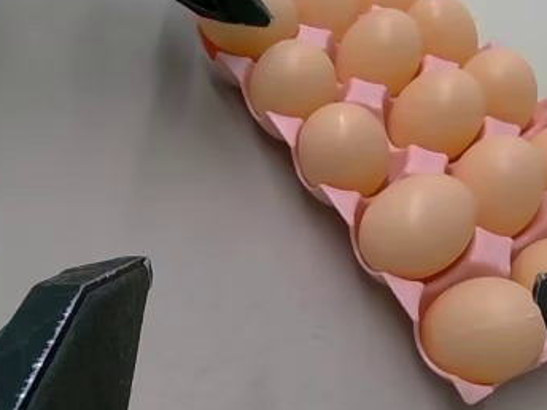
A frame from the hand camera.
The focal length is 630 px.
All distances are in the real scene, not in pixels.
The Euclidean distance from the point at (x=205, y=10) to the point at (x=290, y=131) measures 6.4 centimeters.
The point at (x=455, y=37) and the point at (x=280, y=232) sit about 13.4 centimeters from each other.
From the camera, the point at (x=280, y=232) is more distant than the point at (x=263, y=350) by 3.8 centimeters.
